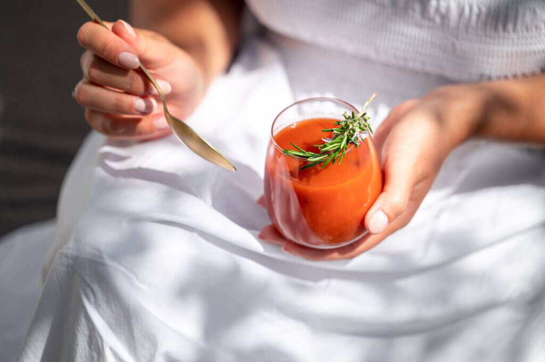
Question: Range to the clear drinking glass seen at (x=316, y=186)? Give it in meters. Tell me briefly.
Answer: Roughly 0.49 meters.

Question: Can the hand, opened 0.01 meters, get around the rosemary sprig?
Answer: no

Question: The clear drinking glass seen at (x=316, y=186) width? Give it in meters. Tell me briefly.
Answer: roughly 0.08 meters

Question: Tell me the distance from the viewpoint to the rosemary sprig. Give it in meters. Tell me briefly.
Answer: Looks like 0.48 meters.

